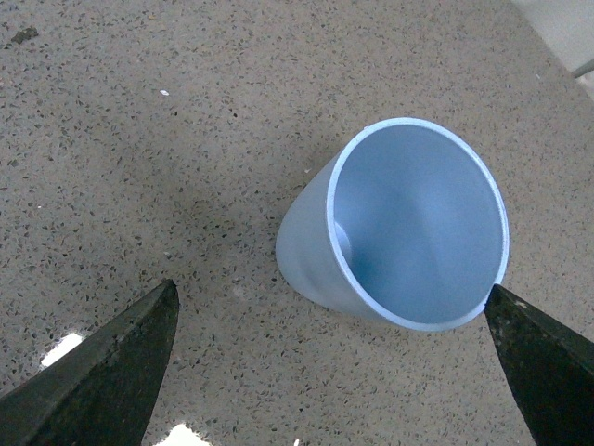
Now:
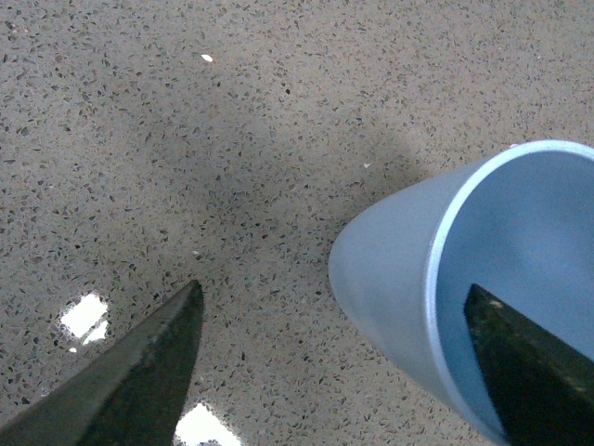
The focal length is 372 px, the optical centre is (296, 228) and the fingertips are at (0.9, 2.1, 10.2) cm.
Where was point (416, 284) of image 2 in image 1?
[327, 248]
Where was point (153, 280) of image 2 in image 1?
[131, 278]
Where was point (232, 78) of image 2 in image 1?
[187, 108]
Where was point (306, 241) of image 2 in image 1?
[260, 237]
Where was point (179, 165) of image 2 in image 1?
[147, 182]
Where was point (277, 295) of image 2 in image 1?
[239, 284]
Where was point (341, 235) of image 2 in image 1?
[280, 227]
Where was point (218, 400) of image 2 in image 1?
[194, 375]
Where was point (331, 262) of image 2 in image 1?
[277, 251]
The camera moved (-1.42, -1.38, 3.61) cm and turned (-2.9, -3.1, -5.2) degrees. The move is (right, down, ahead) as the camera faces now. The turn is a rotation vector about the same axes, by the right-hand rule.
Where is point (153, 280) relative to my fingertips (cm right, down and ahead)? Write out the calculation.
In image 1: (131, 278)
Lens distortion: small
Without the rotation = (131, 278) rotated by (2.9, 3.1, 5.2) degrees = (152, 244)
Parallax in y = 244 - 280 = -36 px
Pixels from centre = 244 - 228 = 16 px
Depth = (focal length · move down - pixels from centre · move ahead) / parallax = (372 · (-1.38) - 16 · 3.61) / (-36) = (-513.36 - 57.76) / (-36) = -571.12 / (-36) = 15.9 cm
Right of the camera = (x - centre x) · depth / focal length = (153 - 296) · 15.9 / 372 = -6.1 cm
Down from the camera = (y - centre y) · depth / focal length = (280 - 228) · 15.9 / 372 = 2.2 cm
From the fingertips = (right, down, depth) - fingertips = (-6.1, 2.2, 15.9) - (0.9, 2.1, 10.2) = (-7.0, 0.1, 5.7) cm
Between the fingers? no
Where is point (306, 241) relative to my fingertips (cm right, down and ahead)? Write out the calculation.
In image 1: (260, 237)
Lens distortion: small
Without the rotation = (260, 237) rotated by (2.9, 3.1, 5.2) degrees = (280, 216)
Parallax in x = 280 - 306 = -26 px
Pixels from centre = 280 - 296 = -16 px
Depth = (focal length · move right - pixels from centre · move ahead) / parallax = (372 · (-1.42) - (-16) · 3.61) / (-26) = (-528.24 - (-57.76)) / (-26) = -470.48 / (-26) = 18.1 cm
Right of the camera = (x - centre x) · depth / focal length = (306 - 296) · 18.1 / 372 = 0.5 cm
Down from the camera = (y - centre y) · depth / focal length = (241 - 228) · 18.1 / 372 = 0.6 cm
From the fingertips = (right, down, depth) - fingertips = (0.5, 0.6, 18.1) - (0.9, 2.1, 10.2) = (-0.4, -1.5, 7.9) cm
Between the fingers? no
